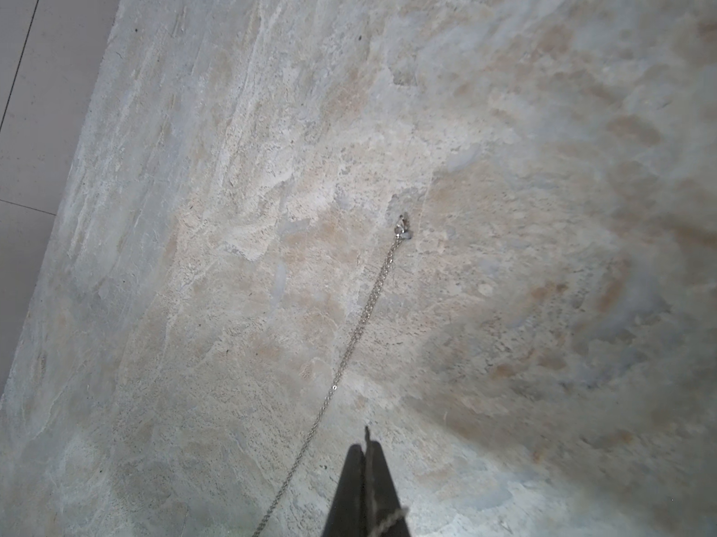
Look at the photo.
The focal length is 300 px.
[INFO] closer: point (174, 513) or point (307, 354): Point (307, 354)
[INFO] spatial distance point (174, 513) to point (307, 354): 14 cm
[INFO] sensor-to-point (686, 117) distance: 11 cm
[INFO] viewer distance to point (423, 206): 15 cm
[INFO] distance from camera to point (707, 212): 10 cm
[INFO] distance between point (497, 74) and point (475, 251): 8 cm
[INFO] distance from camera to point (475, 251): 13 cm
